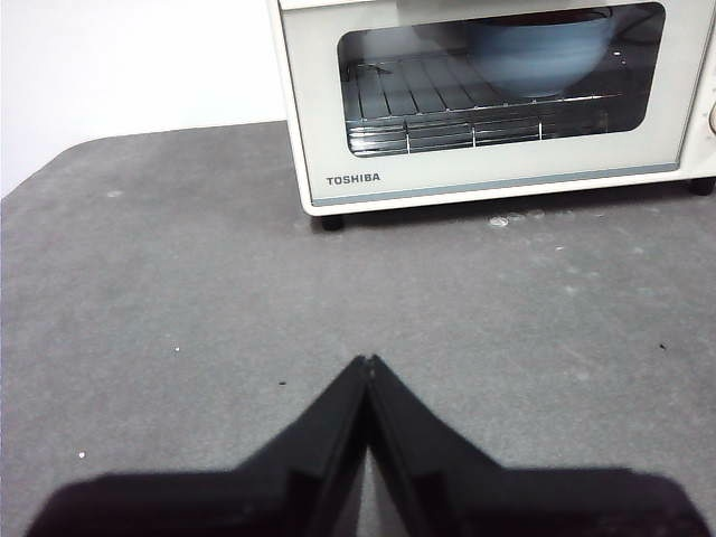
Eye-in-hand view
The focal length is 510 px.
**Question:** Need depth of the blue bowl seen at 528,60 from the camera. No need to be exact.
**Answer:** 36 cm.

